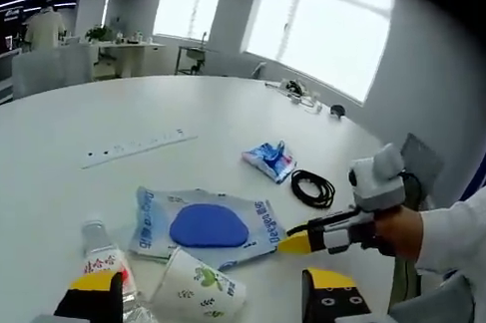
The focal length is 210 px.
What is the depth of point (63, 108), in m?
0.501
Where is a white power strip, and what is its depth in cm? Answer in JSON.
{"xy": [137, 147], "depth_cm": 42.0}
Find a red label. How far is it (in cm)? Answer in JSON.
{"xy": [105, 265], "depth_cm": 16.5}
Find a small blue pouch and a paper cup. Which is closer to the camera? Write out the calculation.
Small blue pouch: pixel (268, 159), depth ≈ 44.4 cm
Paper cup: pixel (199, 288), depth ≈ 16.8 cm
Compare the depths: 16.8 < 44.4
Answer: paper cup
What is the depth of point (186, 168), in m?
0.398
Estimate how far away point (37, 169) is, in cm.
29.5
